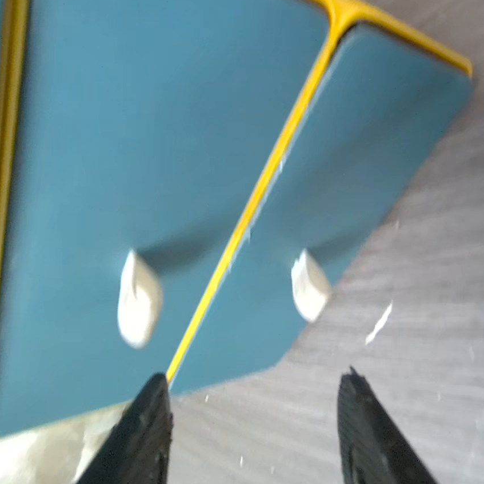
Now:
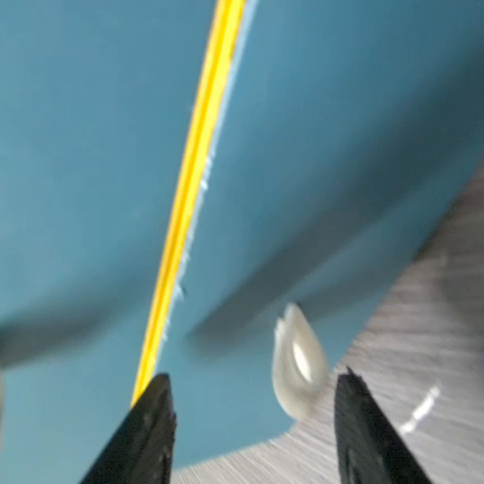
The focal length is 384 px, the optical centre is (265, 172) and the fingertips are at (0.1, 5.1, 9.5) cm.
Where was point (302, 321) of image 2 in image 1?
[311, 263]
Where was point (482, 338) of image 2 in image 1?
[419, 271]
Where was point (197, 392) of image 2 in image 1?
[224, 327]
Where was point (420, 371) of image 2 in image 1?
[379, 299]
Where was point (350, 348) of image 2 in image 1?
[328, 292]
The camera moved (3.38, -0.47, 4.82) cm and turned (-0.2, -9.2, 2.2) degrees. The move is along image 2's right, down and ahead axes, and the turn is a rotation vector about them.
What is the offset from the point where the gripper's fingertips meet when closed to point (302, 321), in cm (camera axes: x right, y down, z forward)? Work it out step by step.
In image 1: (311, 263)
Lens distortion: small
Corrected for the turn = (311, 263) rotated by (0.2, 9.2, -2.2) degrees = (379, 262)
Disparity in x = 379 - 302 = 77 px
Pixels from centre = 379 - 265 = 114 px
Depth = (focal length · move right - pixels from centre · move ahead) / disparity = (384 · 3.38 - 114 · 4.82) / 77 = (1297.92 - 549.48) / 77 = 748.44 / 77 = 9.7 cm
Right of the camera ≈ 0.9 cm
Down from the camera ≈ 3.5 cm
Offset = (right, down, depth) - fingertips = (0.9, 3.5, 9.7) - (0.1, 5.1, 9.5) = (0.8, -1.6, 0.2) cm
Would the fingertips close on that exact spot? maybe
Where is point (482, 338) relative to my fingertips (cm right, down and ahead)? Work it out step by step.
In image 1: (419, 271)
Lens distortion: small
Corrected for the turn = (419, 271) rotated by (0.2, 9.2, -2.2) degrees = (500, 270)
Disparity in y = 270 - 338 = -68 px
Pixels from centre = 270 - 172 = 98 px
Depth = (focal length · move down - pixels from centre · move ahead) / disparity = (384 · (-0.47) - 98 · 4.82) / (-68) = (-180.48 - 472.36) / (-68) = -652.84 / (-68) = 9.6 cm
Right of the camera ≈ 5.5 cm
Down from the camera ≈ 3.9 cm
Offset = (right, down, depth) - fingertips = (5.5, 3.9, 9.6) - (0.1, 5.1, 9.5) = (5.4, -1.2, 0.1) cm
Would the fingertips close on that exact spot? no
